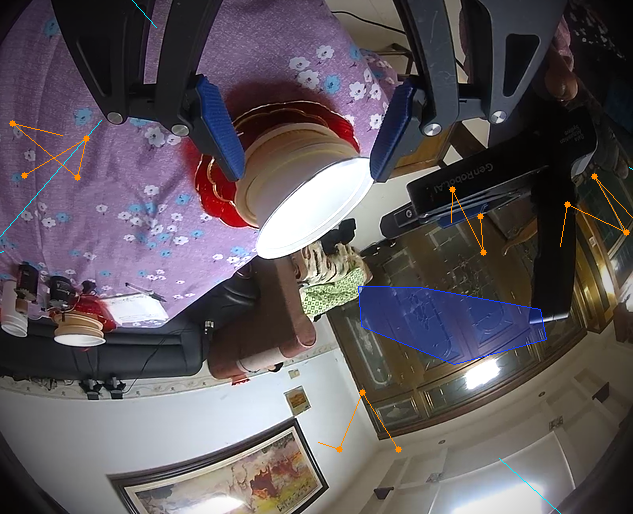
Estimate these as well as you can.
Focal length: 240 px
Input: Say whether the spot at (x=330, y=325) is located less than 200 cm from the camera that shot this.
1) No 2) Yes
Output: 1)
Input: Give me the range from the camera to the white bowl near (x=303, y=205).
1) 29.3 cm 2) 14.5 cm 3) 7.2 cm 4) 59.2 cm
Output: 1)
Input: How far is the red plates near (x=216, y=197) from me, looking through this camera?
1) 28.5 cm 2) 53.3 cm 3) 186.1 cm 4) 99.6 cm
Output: 1)
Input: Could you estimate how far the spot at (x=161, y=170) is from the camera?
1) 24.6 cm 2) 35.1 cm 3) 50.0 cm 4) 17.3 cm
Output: 1)
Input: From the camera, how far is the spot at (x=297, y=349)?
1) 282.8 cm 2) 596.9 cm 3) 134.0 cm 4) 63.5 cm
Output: 3)
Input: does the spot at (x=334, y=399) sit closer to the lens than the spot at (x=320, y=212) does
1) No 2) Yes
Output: 1)
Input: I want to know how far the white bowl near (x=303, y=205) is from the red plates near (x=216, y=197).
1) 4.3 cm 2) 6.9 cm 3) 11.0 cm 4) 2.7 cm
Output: 3)
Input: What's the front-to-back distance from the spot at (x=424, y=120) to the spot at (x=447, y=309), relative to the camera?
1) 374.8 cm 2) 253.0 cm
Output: 2)
